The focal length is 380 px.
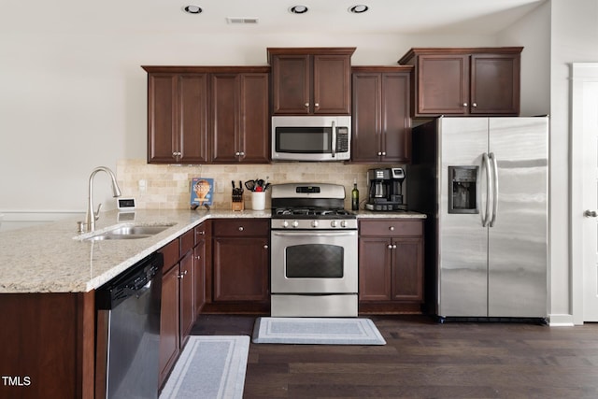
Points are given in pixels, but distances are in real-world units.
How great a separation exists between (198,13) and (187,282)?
2.37m

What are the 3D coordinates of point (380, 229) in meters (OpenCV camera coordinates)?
(0.73, 0.27, 3.38)

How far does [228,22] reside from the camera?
360 centimetres

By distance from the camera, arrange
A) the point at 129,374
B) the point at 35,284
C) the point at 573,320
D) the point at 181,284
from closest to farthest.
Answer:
the point at 35,284
the point at 129,374
the point at 181,284
the point at 573,320

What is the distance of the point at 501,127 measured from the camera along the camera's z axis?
314cm

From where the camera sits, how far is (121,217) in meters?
3.12

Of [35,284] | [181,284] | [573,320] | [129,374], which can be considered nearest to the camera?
[35,284]

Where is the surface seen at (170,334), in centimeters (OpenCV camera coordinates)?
(-74, 77, 217)

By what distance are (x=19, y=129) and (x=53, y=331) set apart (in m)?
3.55

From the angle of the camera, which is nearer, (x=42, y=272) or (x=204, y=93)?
(x=42, y=272)

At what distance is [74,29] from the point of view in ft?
12.1

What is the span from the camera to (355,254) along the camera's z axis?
3.33m

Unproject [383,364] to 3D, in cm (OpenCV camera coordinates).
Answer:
(55, 108, 248)

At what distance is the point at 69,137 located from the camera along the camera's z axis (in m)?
3.83

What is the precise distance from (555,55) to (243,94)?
2.69m

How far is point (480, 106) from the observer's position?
3479 millimetres

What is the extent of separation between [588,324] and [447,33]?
2.98 metres

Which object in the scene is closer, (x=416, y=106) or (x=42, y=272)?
(x=42, y=272)

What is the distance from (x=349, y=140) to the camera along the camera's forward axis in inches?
139

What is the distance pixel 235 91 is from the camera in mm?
3559

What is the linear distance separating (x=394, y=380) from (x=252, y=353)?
3.18 feet

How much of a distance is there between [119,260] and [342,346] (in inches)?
73.7

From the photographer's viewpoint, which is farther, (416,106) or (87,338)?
(416,106)
